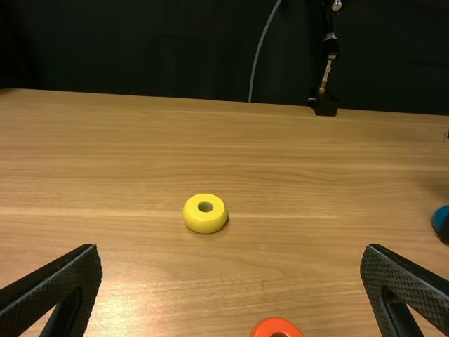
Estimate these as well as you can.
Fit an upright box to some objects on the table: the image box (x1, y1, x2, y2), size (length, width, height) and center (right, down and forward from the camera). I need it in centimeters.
- yellow ring: [183, 194, 228, 234]; [4.3, 4.2, 2.0]; [-2.1, 5.2, 29.7] cm

